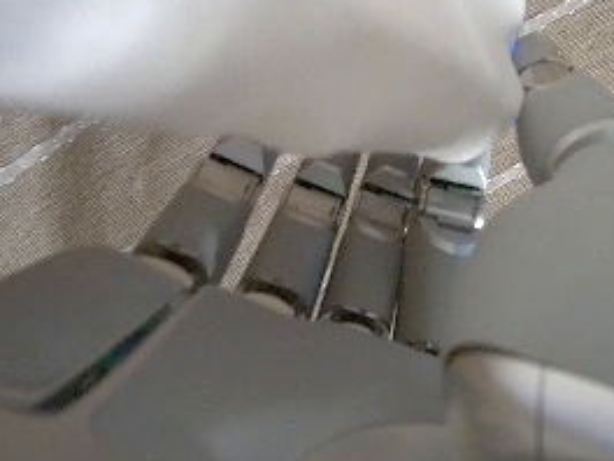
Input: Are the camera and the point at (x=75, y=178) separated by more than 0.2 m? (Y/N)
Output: Y
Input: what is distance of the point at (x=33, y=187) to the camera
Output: around 0.503 m
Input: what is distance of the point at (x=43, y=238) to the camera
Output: around 0.515 m
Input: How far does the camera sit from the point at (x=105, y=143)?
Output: around 0.488 m
